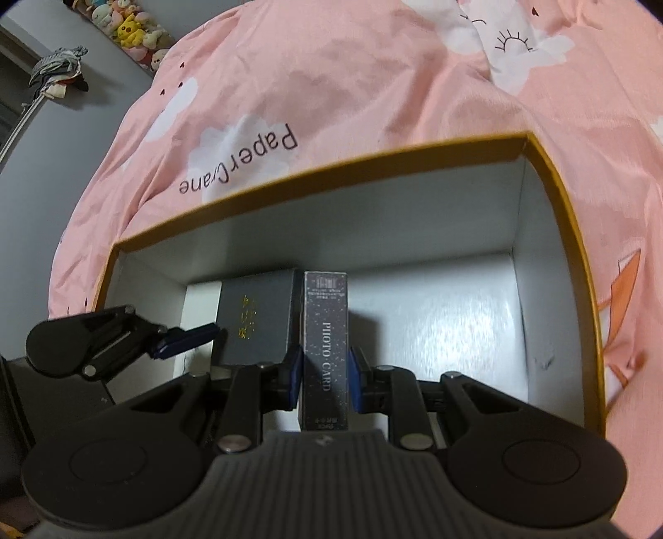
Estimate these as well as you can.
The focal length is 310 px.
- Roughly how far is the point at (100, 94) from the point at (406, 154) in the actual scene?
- 73.6 inches
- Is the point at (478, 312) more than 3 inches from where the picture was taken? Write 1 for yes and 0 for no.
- 1
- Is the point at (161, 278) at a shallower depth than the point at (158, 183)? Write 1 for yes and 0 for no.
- 1
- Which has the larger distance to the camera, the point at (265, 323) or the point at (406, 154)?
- the point at (265, 323)
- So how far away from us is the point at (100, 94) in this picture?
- 44.3 inches
